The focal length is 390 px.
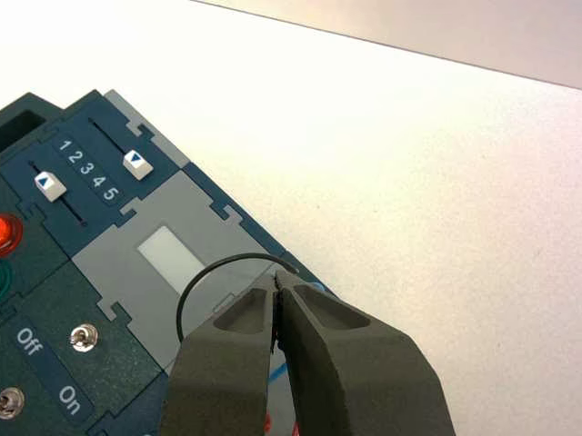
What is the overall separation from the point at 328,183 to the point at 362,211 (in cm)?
4.1

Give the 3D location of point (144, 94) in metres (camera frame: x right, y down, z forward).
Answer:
(-0.160, -0.136, 0.407)

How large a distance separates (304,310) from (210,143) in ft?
1.04

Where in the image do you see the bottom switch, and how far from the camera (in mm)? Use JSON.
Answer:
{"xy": [6, 401], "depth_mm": 210}

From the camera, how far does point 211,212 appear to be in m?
0.27

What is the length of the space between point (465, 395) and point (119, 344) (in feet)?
0.86

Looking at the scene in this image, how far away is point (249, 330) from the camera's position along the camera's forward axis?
8.8 centimetres

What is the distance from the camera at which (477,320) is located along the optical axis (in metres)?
0.34

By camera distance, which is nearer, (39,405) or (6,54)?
(39,405)

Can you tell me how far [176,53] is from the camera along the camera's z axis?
431 mm

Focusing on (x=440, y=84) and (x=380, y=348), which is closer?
(x=380, y=348)

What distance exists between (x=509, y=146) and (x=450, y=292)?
161 millimetres

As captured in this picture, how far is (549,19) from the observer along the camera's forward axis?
463mm

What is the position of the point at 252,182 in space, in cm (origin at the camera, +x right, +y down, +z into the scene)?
(-3.8, -3.5, 37.3)

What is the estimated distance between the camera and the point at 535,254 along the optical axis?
363 millimetres

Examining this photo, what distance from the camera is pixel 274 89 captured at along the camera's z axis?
419 mm

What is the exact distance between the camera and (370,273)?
344 mm

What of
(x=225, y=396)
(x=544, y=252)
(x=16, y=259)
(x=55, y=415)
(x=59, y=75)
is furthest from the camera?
(x=59, y=75)
